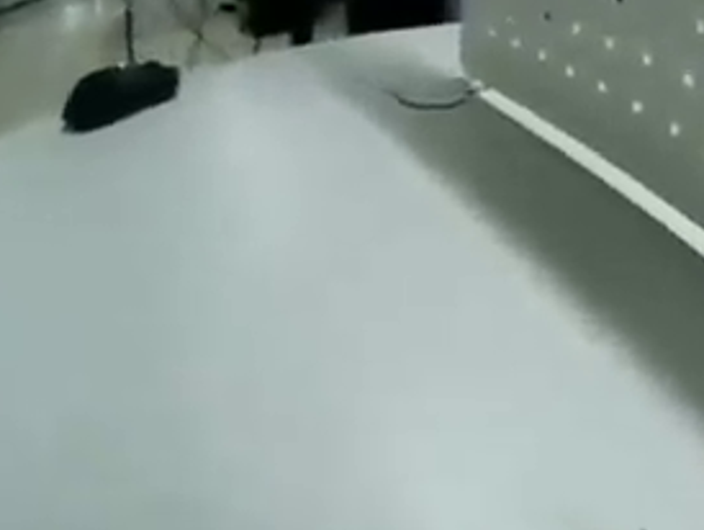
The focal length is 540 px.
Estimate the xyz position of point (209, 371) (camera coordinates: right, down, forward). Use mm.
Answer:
(-52, 37, 188)

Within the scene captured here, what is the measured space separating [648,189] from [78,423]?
0.274 meters

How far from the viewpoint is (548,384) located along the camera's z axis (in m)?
0.171

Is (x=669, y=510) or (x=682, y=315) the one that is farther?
(x=682, y=315)

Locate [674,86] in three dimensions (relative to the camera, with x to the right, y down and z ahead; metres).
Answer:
(0.143, -0.085, 0.207)

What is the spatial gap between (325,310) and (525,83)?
20.2cm

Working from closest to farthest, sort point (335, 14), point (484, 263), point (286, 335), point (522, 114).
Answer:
point (286, 335), point (484, 263), point (522, 114), point (335, 14)

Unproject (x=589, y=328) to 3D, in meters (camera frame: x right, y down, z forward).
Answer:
(0.089, 0.023, 0.190)

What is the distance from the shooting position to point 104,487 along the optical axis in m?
0.152

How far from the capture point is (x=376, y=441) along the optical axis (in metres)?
0.161

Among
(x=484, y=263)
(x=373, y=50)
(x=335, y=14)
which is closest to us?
(x=484, y=263)

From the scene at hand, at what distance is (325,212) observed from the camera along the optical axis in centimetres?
26.1

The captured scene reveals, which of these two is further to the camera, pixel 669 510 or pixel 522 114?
pixel 522 114

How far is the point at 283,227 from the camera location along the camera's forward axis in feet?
0.829

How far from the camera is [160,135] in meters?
0.349

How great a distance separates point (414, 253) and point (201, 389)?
106 mm

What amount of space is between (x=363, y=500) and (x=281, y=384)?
0.052m

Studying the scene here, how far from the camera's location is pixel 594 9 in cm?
23.7

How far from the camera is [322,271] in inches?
8.90

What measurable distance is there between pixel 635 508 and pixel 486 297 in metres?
0.100

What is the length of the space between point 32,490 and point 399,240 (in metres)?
0.181

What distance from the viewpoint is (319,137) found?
0.324m
